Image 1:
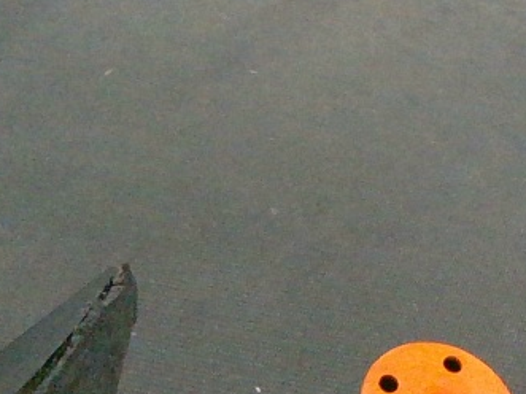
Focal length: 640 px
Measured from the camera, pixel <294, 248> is 0.328m away.
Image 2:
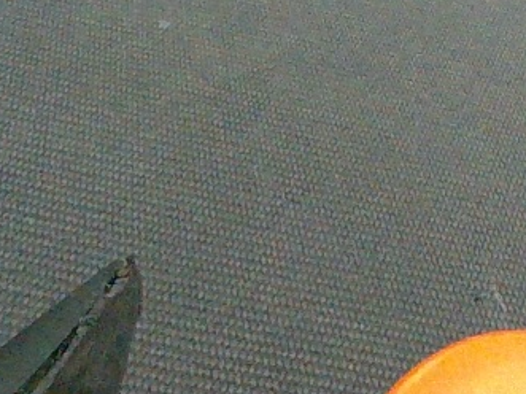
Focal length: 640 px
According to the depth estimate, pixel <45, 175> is 0.156m from the camera.
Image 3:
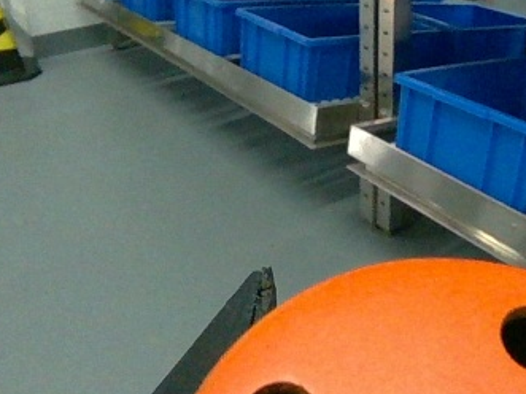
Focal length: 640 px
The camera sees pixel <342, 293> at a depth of 0.089m.
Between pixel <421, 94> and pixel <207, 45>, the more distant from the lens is pixel <207, 45>.
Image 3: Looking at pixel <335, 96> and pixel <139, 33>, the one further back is pixel <139, 33>.
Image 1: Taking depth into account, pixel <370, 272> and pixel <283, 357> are 0.065m apart.
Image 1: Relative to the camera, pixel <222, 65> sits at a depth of 0.467m.
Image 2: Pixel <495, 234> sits 0.159m from the camera.
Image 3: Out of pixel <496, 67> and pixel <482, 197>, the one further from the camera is pixel <496, 67>.
